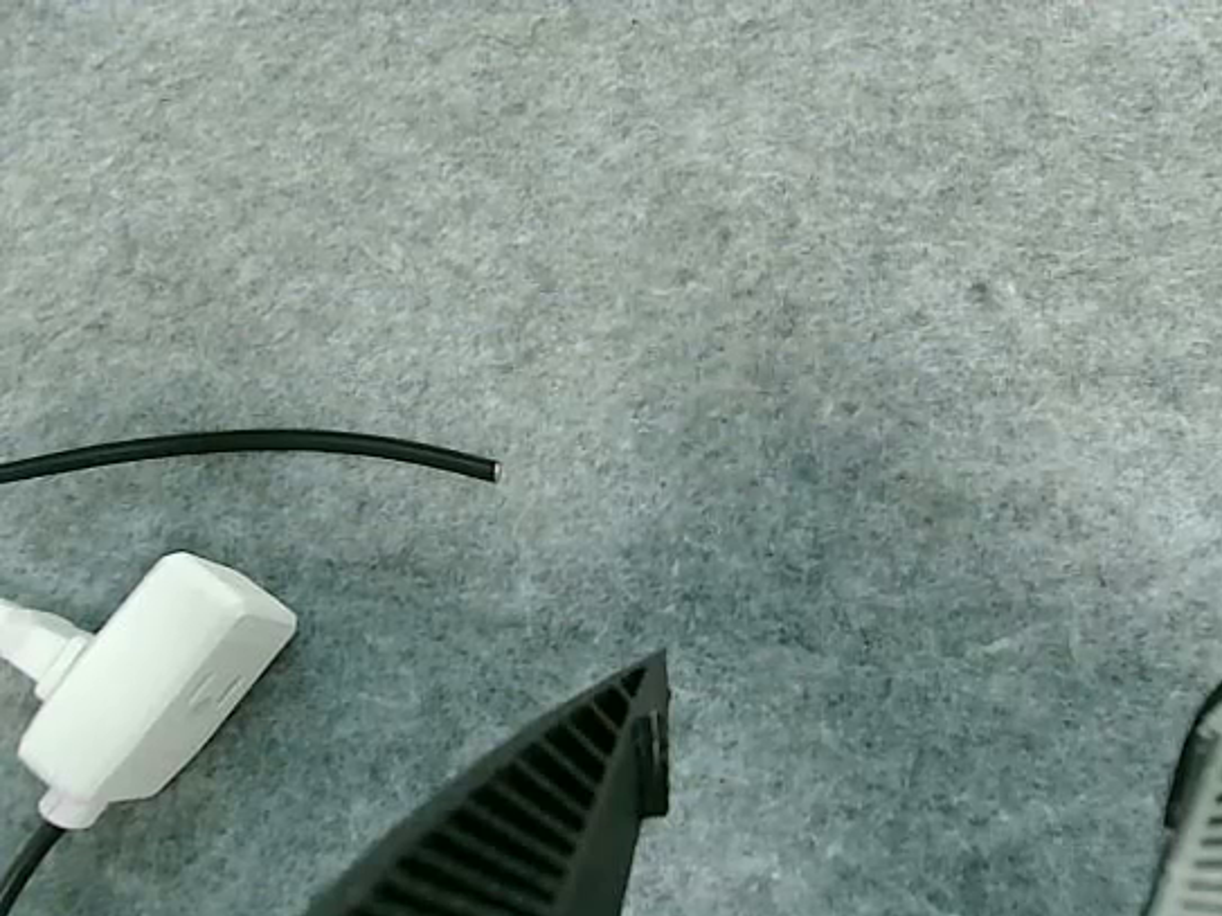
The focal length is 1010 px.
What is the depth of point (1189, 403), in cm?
22.9
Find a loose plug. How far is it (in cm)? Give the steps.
Pixel: (156, 674)
Opposite edges: (86, 648), (204, 744)
Apparent size = √((204 - 86)² + (744 - 648)²) = 152 px
Real size ≈ 3.1 cm
Depth = focal length × real size / apparent size = 1010 × 3.1 / 152 = 20.6 cm
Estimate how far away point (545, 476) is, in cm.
23.4
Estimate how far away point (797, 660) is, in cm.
21.3
